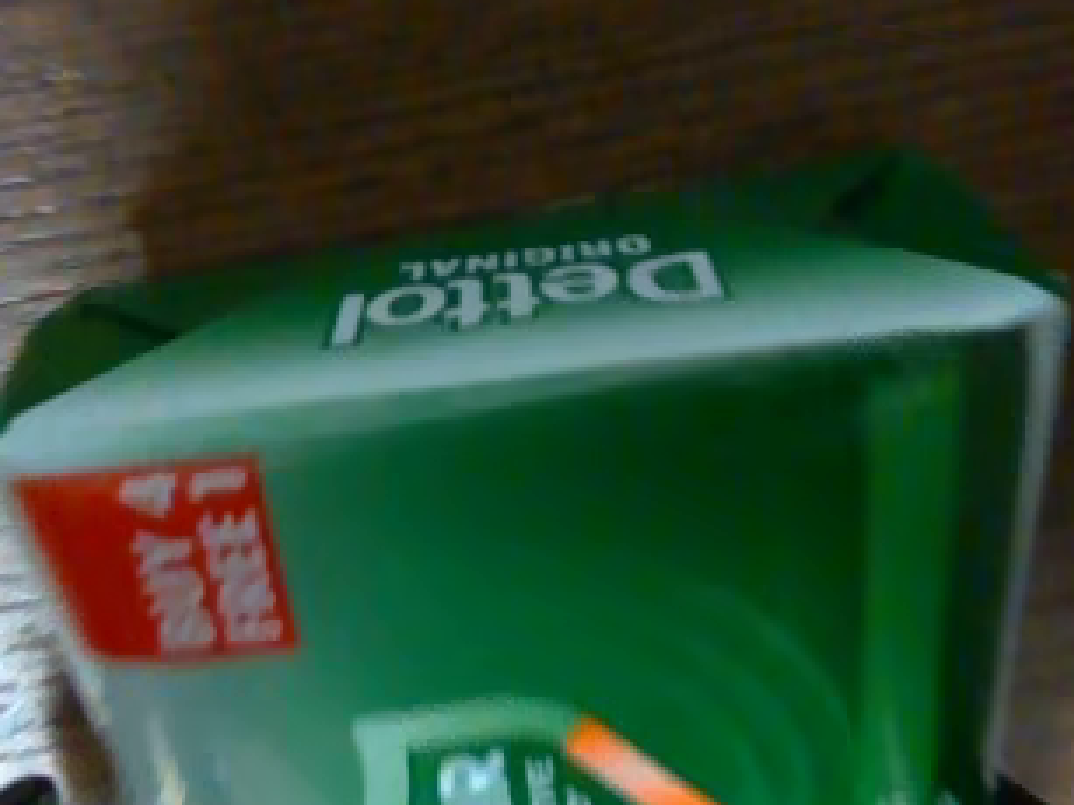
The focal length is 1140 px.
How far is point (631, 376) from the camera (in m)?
0.05
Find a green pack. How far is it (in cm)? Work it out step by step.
Location: (523, 505)
Edge pixels: (61, 609), (1012, 609)
Size in the image = 1012 - 61 = 951 px
True size ≈ 5.1 cm
Depth = focal length × true size / size in the image = 1140 × 5.1 / 951 = 6.1 cm
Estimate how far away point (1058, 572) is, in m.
0.09
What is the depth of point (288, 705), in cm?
6.1
